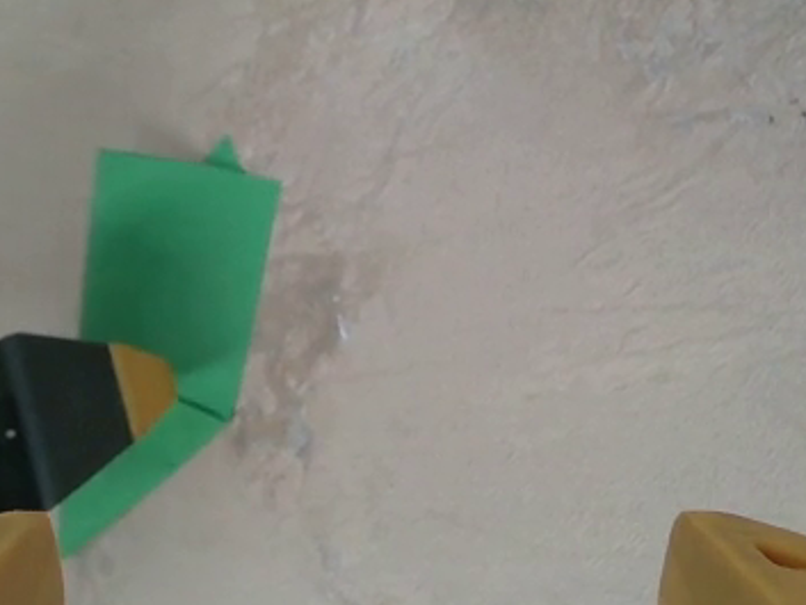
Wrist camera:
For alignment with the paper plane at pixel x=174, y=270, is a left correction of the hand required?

yes

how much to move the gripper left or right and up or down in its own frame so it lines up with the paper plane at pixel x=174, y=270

8.4 centimetres left / 12.1 centimetres down

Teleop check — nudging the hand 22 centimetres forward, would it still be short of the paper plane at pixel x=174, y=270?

yes

